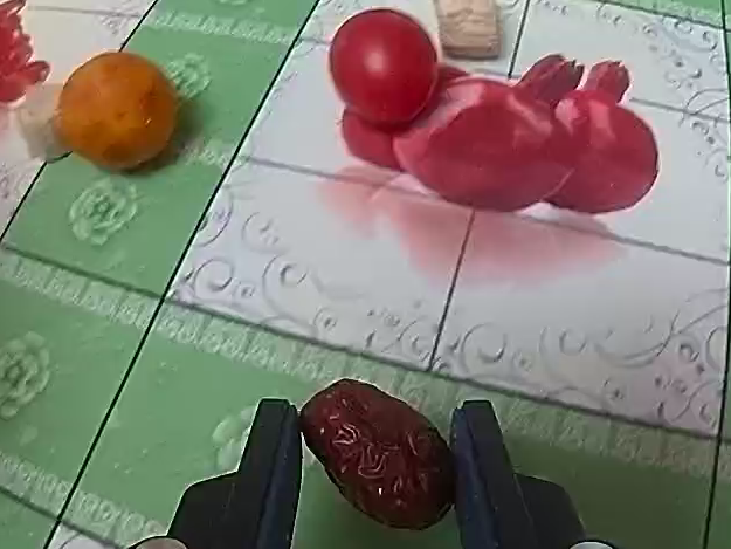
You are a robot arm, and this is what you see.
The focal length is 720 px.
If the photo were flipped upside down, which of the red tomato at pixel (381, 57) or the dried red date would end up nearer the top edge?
the dried red date
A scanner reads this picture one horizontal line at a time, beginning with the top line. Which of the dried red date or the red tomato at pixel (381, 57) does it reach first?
the red tomato
